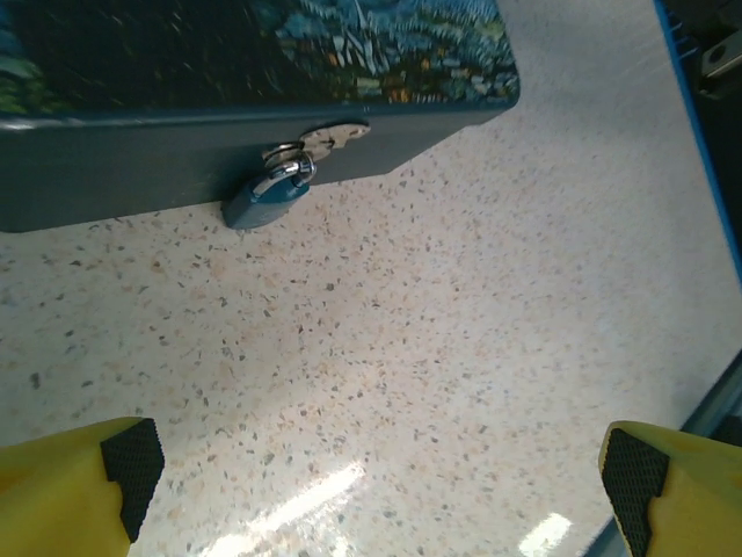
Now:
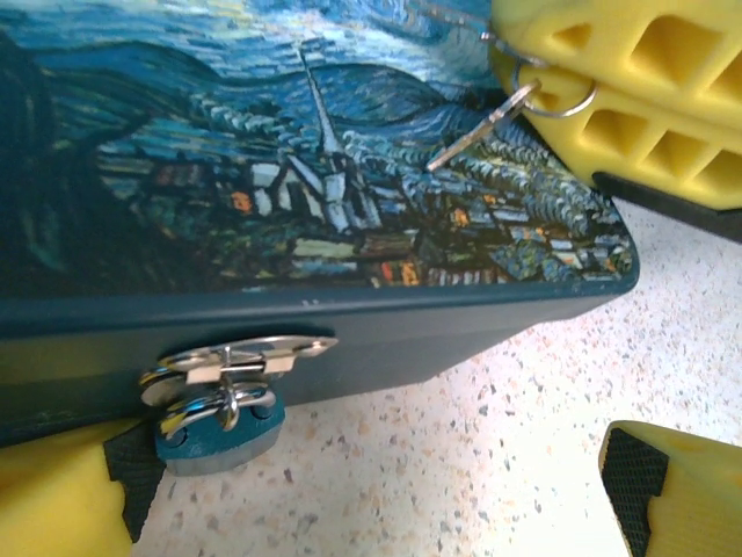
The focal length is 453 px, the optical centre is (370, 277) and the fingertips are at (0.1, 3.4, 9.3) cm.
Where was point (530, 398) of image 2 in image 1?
[437, 186]
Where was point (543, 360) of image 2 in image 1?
[452, 165]
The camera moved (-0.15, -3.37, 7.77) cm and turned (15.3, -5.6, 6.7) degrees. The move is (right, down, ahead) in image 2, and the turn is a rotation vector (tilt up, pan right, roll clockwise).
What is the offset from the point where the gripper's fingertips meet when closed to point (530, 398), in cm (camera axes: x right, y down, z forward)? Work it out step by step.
Same point in image 1: (437, 186)
Lens distortion: small
Without the rotation = (437, 186) rotated by (-15.3, 5.6, -6.7) degrees = (477, 298)
Disparity in y = 298 − 398 = -100 px
Pixels from centre = 298 − 277 = 21 px
Depth = (focal length × move down − pixels from centre × move ahead) / disparity = (453 × (-3.37) − 21 × 7.77) / (-100) = (-1526.61 − 163.17) / (-100) = -1689.78 / (-100) = 16.9 cm
Right of the camera = (x − centre x) × depth / focal length = (530 − 370) × 16.9 / 453 = 6.0 cm
Down from the camera = (y − centre y) × depth / focal length = (398 − 277) × 16.9 / 453 = 4.5 cm
Offset = (right, down, depth) − fingertips = (6.0, 4.5, 16.9) − (0.1, 3.4, 9.3) = (5.9, 1.1, 7.6) cm
Between the fingers? no
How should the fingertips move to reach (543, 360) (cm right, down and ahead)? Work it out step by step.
Same point in image 1: (452, 165)
Lens distortion: small
Without the rotation = (452, 165) rotated by (-15.3, 5.6, -6.7) degrees = (489, 276)
Disparity in y = 276 − 360 = -84 px
Pixels from centre = 276 − 277 = -1 px
Depth = (focal length × move down − pixels from centre × move ahead) / disparity = (453 × (-3.37) − (-1) × 7.77) / (-84) = (-1526.61 − (-7.77)) / (-84) = -1518.84 / (-84) = 18.1 cm
Right of the camera = (x − centre x) × depth / focal length = (543 − 370) × 18.1 / 453 = 6.9 cm
Down from the camera = (y − centre y) × depth / focal length = (360 − 277) × 18.1 / 453 = 3.3 cm
Offset = (right, down, depth) − fingertips = (6.9, 3.3, 18.1) − (0.1, 3.4, 9.3) = (6.8, -0.1, 8.8) cm
Between the fingers? no
